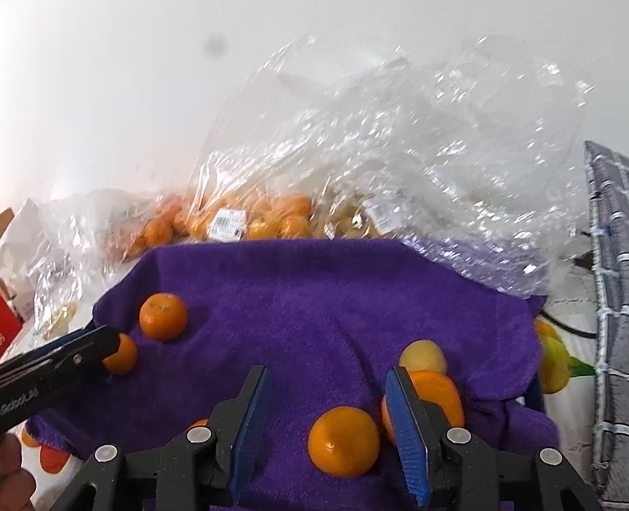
The extra depth of point (532, 88) over point (246, 471) is 8.2 cm.
From where the picture was taken, point (152, 173) is about 47.8 cm away.
In the depth comparison of point (75, 128) and point (114, 240), the closer one is point (114, 240).
